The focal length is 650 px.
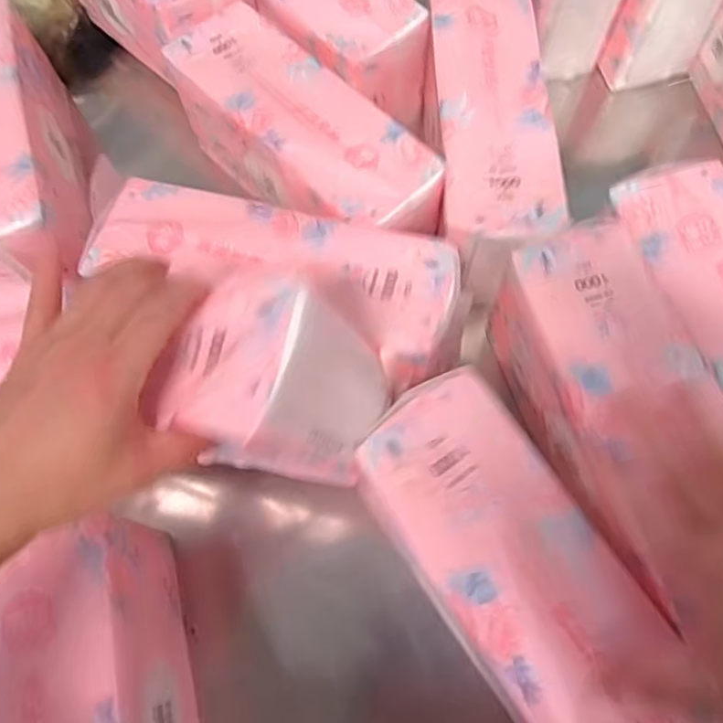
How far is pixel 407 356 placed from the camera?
42.4 centimetres

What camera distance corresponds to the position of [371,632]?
19.84 inches

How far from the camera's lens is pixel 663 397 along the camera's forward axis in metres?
0.36

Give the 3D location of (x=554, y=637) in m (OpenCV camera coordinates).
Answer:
(0.100, 0.139, 0.365)

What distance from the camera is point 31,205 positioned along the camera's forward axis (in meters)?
0.47

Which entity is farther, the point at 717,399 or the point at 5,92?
the point at 5,92

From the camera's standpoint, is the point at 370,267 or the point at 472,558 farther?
the point at 370,267

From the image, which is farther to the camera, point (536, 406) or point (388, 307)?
point (536, 406)

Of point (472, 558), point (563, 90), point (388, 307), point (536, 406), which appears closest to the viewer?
point (472, 558)

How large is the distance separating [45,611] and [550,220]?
39.1 centimetres

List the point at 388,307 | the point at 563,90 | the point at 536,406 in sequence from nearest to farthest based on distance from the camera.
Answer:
1. the point at 388,307
2. the point at 536,406
3. the point at 563,90

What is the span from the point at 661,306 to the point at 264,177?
32.0cm

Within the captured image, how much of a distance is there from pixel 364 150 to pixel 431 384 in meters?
0.19

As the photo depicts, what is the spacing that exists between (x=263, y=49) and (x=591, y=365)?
1.173 feet

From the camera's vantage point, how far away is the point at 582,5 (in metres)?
0.54

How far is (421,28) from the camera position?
0.52 m

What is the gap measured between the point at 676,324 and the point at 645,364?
36mm

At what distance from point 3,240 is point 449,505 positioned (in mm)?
363

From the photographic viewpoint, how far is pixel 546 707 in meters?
0.36

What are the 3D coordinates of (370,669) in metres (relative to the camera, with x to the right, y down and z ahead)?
(0.006, 0.209, 0.495)

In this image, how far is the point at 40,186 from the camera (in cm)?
48.3

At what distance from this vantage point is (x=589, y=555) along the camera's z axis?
37.6 cm

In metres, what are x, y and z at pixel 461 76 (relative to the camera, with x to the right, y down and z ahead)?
(0.080, -0.229, 0.486)
